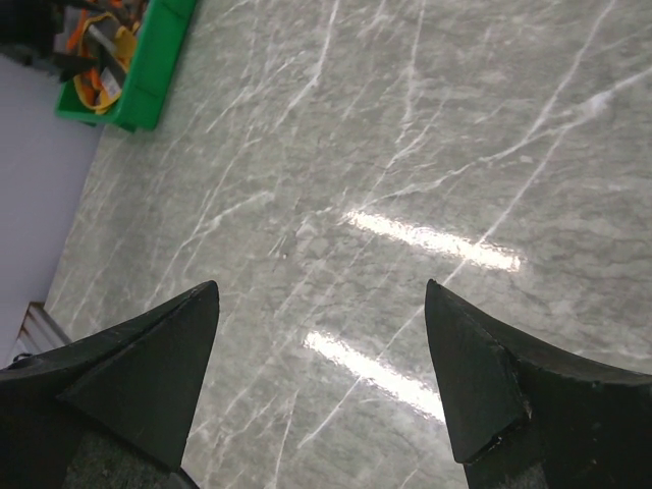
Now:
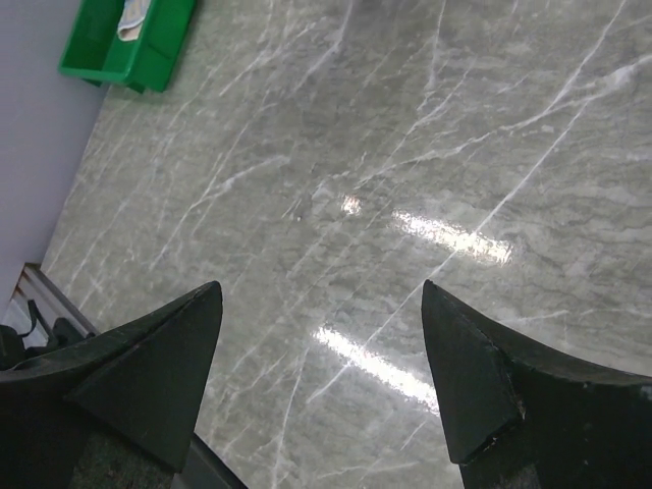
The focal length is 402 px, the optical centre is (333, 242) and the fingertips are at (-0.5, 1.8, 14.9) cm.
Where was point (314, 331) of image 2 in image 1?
[303, 372]
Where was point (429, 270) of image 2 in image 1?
[414, 309]
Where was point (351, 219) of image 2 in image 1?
[336, 256]
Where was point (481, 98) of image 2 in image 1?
[458, 129]
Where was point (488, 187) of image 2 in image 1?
[469, 222]
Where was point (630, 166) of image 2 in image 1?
[612, 197]
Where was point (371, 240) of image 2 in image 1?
[355, 278]
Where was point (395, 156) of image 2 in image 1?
[376, 190]
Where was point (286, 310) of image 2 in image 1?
[275, 350]
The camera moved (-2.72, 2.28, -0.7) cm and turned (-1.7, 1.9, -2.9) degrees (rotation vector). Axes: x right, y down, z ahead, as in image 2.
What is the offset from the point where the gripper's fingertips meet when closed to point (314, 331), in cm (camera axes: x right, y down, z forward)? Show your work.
In image 1: (303, 372)
Lens distortion: small
Without the rotation = (303, 372) rotated by (1.7, -1.9, 2.9) degrees = (284, 357)
Disparity in x = 284 − 314 = -30 px
Pixels from centre = 284 − 333 = -49 px
Depth = (focal length × move right − pixels from centre × move ahead) / disparity = (402 × (-2.72) − (-49) × (-0.7)) / (-30) = (-1093.44 − 34.3) / (-30) = -1127.74 / (-30) = 37.6 cm
Right of the camera = (x − centre x) × depth / focal length = (314 − 333) × 37.6 / 402 = -1.8 cm
Down from the camera = (y − centre y) × depth / focal length = (331 − 242) × 37.6 / 402 = 8.3 cm
Offset = (right, down, depth) − fingertips = (-1.8, 8.3, 37.6) − (-0.5, 1.8, 14.9) = (-1.3, 6.5, 22.7) cm
Between the fingers? no
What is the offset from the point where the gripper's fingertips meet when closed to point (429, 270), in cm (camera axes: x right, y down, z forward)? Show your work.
In image 1: (414, 309)
Lens distortion: small
Without the rotation = (414, 309) rotated by (1.7, -1.9, 2.9) degrees = (397, 300)
Disparity in x = 397 − 429 = -32 px
Pixels from centre = 397 − 333 = 64 px
Depth = (focal length × move right − pixels from centre × move ahead) / disparity = (402 × (-2.72) − 64 × (-0.7)) / (-32) = (-1093.44 − (-44.8)) / (-32) = -1048.64 / (-32) = 32.8 cm
Right of the camera = (x − centre x) × depth / focal length = (429 − 333) × 32.8 / 402 = 7.8 cm
Down from the camera = (y − centre y) × depth / focal length = (270 − 242) × 32.8 / 402 = 2.3 cm
Offset = (right, down, depth) − fingertips = (7.8, 2.3, 32.8) − (-0.5, 1.8, 14.9) = (8.3, 0.5, 17.9) cm
Between the fingers? no
